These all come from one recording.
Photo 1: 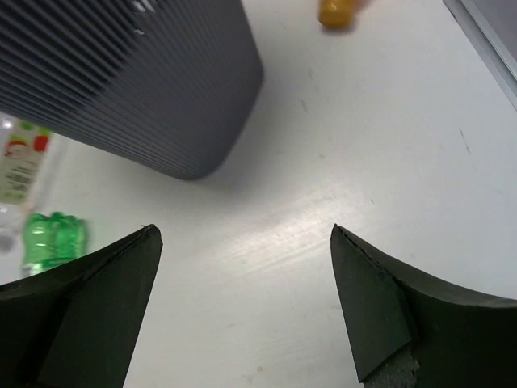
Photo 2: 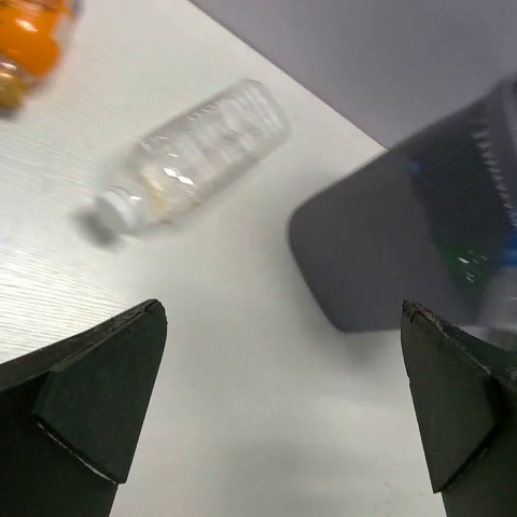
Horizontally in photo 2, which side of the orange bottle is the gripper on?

right

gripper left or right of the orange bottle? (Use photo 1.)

left

